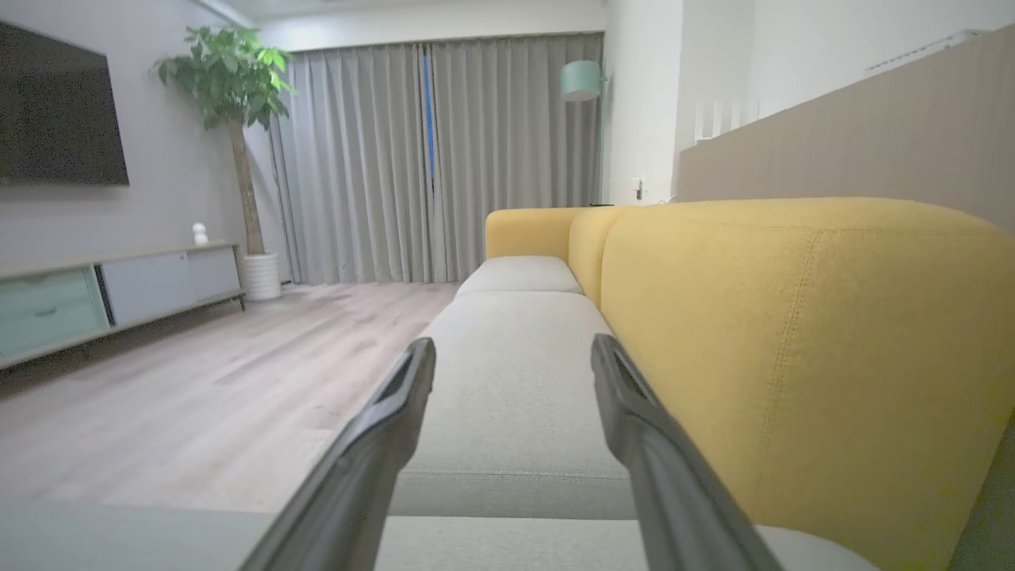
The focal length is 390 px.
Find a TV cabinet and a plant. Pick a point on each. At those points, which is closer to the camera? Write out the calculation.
TV cabinet: at (104, 293), depth ≈ 179.6 cm
Plant: at (230, 88), depth ≈ 256.5 cm
Comparison: 179.6 < 256.5
Closer: TV cabinet
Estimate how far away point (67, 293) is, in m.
1.643
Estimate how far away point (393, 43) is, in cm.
317.8
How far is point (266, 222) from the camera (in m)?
3.384
